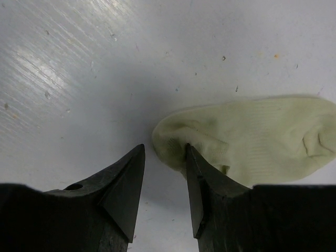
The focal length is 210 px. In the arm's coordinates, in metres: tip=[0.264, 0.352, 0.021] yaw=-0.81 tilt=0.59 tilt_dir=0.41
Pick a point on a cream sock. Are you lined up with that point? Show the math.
Cream sock: pixel (257, 142)
Spot straight below the gripper: (164, 150)
Gap right in the picture: about 0.081 m
Gap up in the picture: about -0.004 m
Picture right, in the arm's axes = (cos(yaw), sin(yaw)) = (cos(-0.81), sin(-0.81)) = (0.689, -0.724)
Picture up, in the arm's axes = (-sin(yaw), cos(yaw)) = (0.724, 0.689)
Move = gap right * picture right + gap up * picture up = 0.081 * (0.689, -0.724) + (-0.004) * (0.724, 0.689) = (0.053, -0.061) m
Goal = tip + move = (0.264, 0.352) + (0.053, -0.061) = (0.317, 0.291) m
Distance to move = sqrt(0.053^2 + (-0.061)^2) = 0.081 m
Lined up (within 0.02 m)? 0.081 >= 0.02, so no
